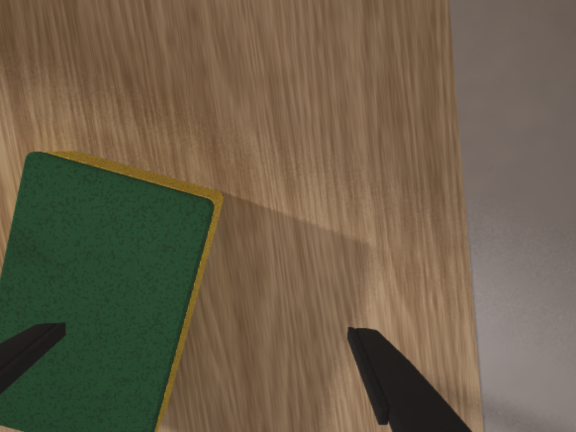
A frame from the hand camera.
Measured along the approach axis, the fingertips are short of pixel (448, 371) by 6.0 centimeters.
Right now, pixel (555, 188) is 16.0 centimeters from the gripper tips.
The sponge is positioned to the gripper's left.
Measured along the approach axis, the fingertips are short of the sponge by 2.7 centimeters.
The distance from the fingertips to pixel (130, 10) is 13.3 centimeters.
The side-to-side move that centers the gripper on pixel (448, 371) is 10.0 centimeters to the right.
